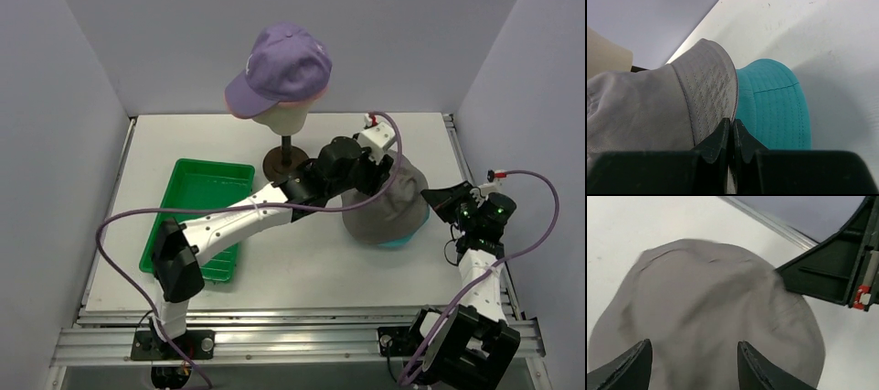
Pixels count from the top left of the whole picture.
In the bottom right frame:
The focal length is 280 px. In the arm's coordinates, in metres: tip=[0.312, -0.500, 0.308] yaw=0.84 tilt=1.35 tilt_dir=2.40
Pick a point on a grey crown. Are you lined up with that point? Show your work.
Grey crown: pixel (706, 303)
Where the gripper would land if lowered straight down: (694, 367)
Offset right in the picture ≈ 0.007 m
Offset up in the picture ≈ 0.042 m
Picture right, in the arm's axes = (cos(yaw), sin(yaw)) = (cos(0.84), sin(0.84)) = (0.667, 0.745)
Picture up, in the arm's axes = (-sin(yaw), cos(yaw)) = (-0.745, 0.667)
Move = offset right × picture right + offset up × picture up = 0.007 × (0.667, 0.745) + 0.042 × (-0.745, 0.667) = (-0.027, 0.033) m
Goal = tip + move = (0.312, -0.500) + (-0.027, 0.033) = (0.285, -0.467) m
Distance to move = √((-0.027)² + 0.033²) = 0.043 m
Lined up (within 0.02 m)? 0.043 ≥ 0.02, so no
